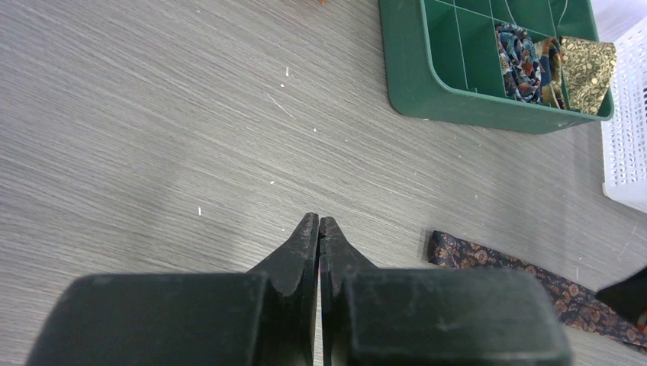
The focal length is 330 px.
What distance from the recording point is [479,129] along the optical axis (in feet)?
1.431

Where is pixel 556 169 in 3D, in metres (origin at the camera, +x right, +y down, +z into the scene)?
(0.348, -0.023, 0.486)

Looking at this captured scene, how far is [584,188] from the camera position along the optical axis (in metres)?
0.503

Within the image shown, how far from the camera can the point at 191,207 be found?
27.8cm

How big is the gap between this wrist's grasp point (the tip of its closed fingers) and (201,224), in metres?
0.165

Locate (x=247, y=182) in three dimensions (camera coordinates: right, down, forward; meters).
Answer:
(-0.069, -0.002, 0.301)

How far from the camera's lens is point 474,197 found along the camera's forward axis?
40.9 cm

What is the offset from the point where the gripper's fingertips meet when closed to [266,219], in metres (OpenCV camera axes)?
(-0.049, 0.013, 0.152)

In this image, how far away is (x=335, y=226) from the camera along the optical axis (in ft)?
0.422

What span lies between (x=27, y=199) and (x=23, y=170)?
0.022m

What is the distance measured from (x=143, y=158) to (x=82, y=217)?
0.063 m

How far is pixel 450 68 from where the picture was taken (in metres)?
0.362

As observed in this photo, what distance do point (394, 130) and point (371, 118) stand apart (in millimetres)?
30

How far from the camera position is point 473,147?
0.425 m

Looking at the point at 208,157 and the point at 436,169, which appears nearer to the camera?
the point at 208,157

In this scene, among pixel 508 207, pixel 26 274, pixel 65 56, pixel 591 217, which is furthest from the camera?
pixel 591 217

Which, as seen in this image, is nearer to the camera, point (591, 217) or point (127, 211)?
point (127, 211)

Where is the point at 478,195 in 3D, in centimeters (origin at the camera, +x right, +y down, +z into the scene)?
(19.6, 1.3, 41.2)

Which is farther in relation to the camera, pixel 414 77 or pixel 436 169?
pixel 436 169

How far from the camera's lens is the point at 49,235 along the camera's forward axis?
23.7 cm

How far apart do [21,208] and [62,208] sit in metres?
0.024

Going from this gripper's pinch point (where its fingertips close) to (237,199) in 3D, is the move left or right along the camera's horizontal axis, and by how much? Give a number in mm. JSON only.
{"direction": "left", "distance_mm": 74}

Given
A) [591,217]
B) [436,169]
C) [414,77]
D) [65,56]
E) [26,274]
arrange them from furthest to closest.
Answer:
[591,217], [436,169], [414,77], [65,56], [26,274]

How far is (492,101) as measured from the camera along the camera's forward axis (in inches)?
13.10

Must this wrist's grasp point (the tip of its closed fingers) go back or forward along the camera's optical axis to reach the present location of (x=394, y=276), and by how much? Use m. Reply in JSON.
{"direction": "back", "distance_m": 0.115}

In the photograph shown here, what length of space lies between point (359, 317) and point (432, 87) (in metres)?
0.319

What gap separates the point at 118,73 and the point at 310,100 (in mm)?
173
